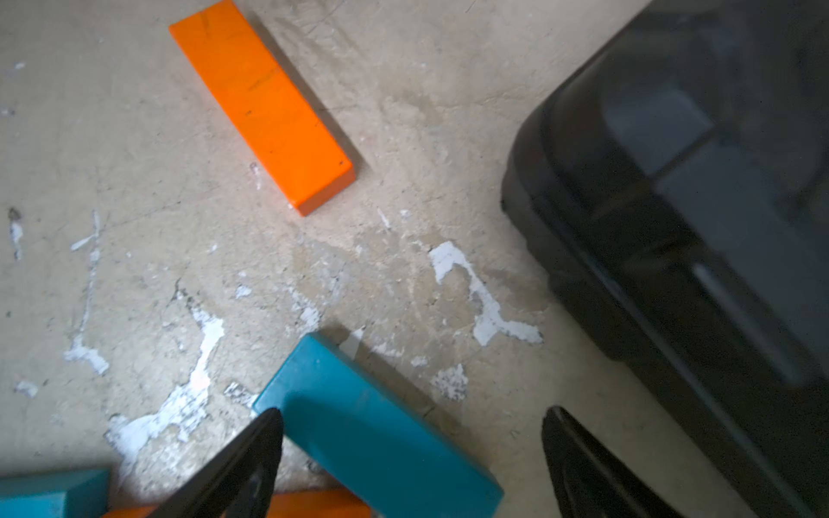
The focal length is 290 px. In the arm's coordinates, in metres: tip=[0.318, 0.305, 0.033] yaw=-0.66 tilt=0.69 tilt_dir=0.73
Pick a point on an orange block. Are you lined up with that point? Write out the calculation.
Orange block: at (280, 126)
Where the gripper would land if it went straight down: (410, 417)
Offset right in the picture ≈ -0.053 m
Offset up in the picture ≈ 0.103 m
Picture right, in the arm's axes = (cos(yaw), sin(yaw)) = (cos(-0.66), sin(-0.66)) = (0.790, -0.613)
Picture up, in the arm's axes = (-sin(yaw), cos(yaw)) = (0.613, 0.790)
Move = offset right × picture right + offset up × picture up = -0.053 × (0.790, -0.613) + 0.103 × (0.613, 0.790) = (0.021, 0.114) m
Goal = tip + move = (0.318, 0.305) + (0.021, 0.114) = (0.339, 0.419) m
Length of the move = √(0.021² + 0.114²) = 0.116 m
Lined up (within 0.02 m)? 0.116 ≥ 0.02, so no
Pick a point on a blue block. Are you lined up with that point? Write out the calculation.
Blue block: at (352, 425)
Where the gripper would land if it went straight down: (410, 417)
Offset right in the picture ≈ -0.020 m
Offset up in the picture ≈ -0.002 m
Picture right, in the arm's axes = (cos(yaw), sin(yaw)) = (cos(-0.66), sin(-0.66)) = (0.790, -0.613)
Picture up, in the arm's axes = (-sin(yaw), cos(yaw)) = (0.613, 0.790)
Move = offset right × picture right + offset up × picture up = -0.020 × (0.790, -0.613) + (-0.002) × (0.613, 0.790) = (-0.017, 0.011) m
Goal = tip + move = (0.318, 0.305) + (-0.017, 0.011) = (0.301, 0.316) m
Length of the move = √((-0.017)² + 0.011²) = 0.02025 m
Lined up (within 0.02 m)? 0.02025 ≥ 0.02, so no
